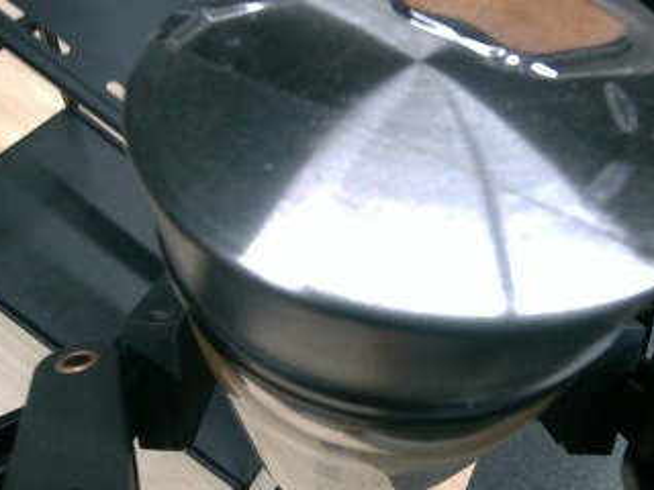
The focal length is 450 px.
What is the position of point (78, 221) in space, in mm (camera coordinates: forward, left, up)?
(479, 271, 26)

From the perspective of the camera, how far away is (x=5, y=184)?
1.539 ft

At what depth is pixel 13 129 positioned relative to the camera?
0.493 meters

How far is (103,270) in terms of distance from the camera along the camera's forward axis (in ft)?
1.535

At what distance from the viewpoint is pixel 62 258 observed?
460mm

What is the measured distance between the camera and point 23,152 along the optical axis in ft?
1.599

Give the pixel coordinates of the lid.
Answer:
(430, 205)

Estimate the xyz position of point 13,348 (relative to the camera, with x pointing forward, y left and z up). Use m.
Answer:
(0.421, 0.302, -0.100)

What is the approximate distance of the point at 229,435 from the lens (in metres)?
0.431

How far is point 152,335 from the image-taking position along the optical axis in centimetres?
7.4

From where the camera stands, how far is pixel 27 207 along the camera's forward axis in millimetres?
469

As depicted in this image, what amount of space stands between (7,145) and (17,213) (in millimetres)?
84
